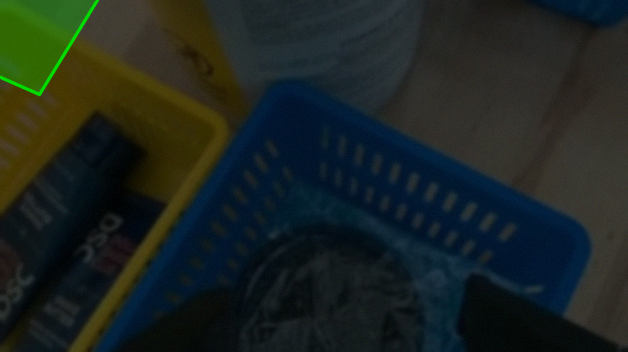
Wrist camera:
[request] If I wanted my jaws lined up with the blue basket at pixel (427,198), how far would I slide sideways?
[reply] Right by 36 mm.
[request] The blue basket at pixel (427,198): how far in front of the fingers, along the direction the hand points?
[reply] About 82 mm.
